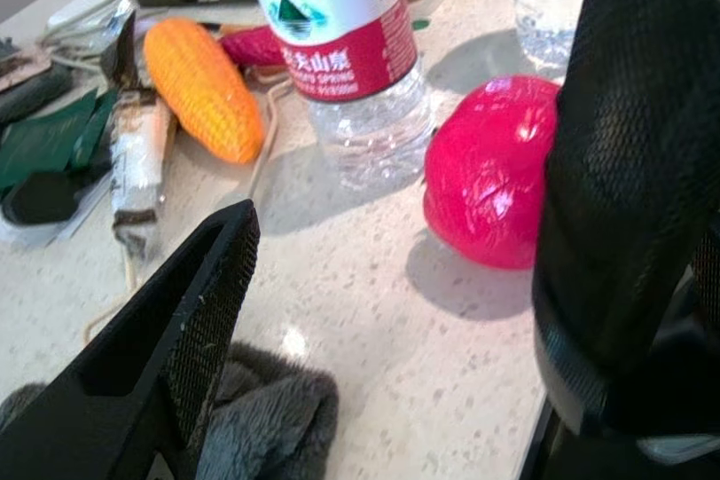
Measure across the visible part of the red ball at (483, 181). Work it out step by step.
True size ~ 7.6 cm
Endpoints: (471, 261), (500, 77)
Size in pixels = sqrt((500 - 471)**2 + (261 - 77)**2) = 186 px
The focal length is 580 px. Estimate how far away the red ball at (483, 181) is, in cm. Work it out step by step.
Distance = focal length * true size / size in pixels = 580 * 7.6 / 186 = 23.7 cm
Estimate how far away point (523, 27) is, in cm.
34.8
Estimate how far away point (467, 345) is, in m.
0.242
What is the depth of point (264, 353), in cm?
24.5
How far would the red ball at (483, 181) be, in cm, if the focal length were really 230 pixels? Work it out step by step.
Distance = focal length * true size / size in pixels = 230 * 7.6 / 186 = 9.4 cm
